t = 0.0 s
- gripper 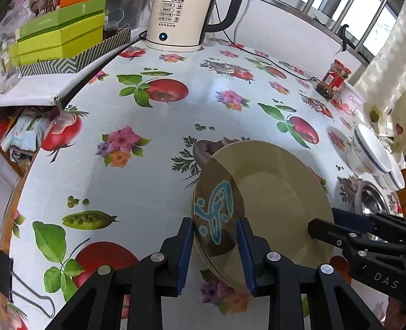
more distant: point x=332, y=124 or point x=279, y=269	point x=332, y=124
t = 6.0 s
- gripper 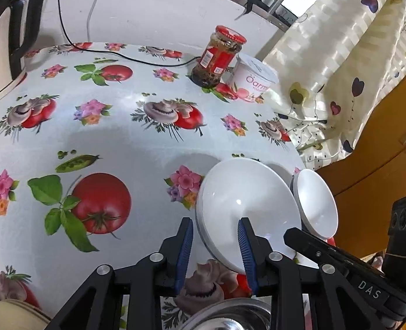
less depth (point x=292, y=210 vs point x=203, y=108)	point x=292, y=210
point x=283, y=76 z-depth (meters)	0.47
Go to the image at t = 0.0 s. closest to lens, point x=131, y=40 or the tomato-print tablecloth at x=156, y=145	tomato-print tablecloth at x=156, y=145
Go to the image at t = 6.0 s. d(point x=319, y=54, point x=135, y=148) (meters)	0.53
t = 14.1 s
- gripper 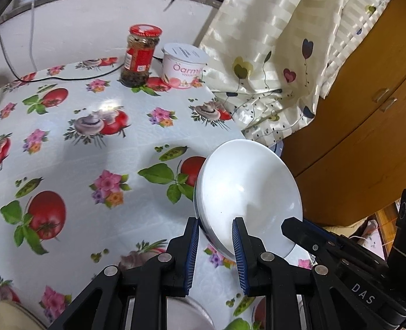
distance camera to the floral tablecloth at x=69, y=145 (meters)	0.23
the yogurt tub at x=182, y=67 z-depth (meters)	0.35
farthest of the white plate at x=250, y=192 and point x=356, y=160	point x=356, y=160
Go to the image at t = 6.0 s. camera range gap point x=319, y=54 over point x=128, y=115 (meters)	0.12
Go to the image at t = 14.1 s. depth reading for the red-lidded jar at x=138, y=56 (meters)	0.29
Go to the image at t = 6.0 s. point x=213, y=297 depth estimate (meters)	0.15
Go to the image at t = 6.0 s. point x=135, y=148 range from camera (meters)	0.21
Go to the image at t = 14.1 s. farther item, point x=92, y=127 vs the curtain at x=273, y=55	curtain at x=273, y=55
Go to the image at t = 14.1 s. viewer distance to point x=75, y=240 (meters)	0.16
